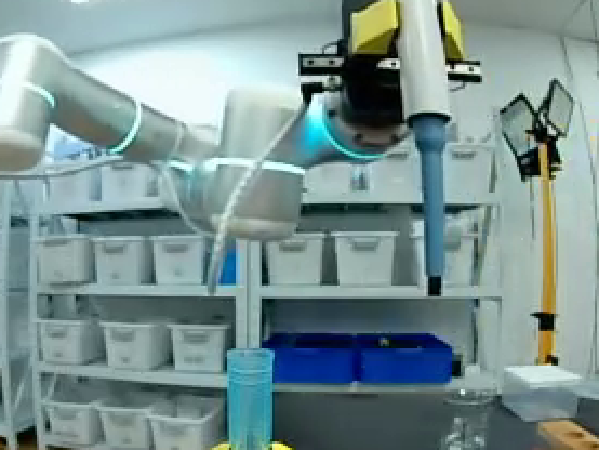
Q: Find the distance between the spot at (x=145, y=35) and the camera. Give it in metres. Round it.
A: 2.84 metres
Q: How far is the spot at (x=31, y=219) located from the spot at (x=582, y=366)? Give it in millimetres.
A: 3272 millimetres
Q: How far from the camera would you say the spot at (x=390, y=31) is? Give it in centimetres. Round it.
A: 22 centimetres
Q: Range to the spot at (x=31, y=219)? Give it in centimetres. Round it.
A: 217 centimetres
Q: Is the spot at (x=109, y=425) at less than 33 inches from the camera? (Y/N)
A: N
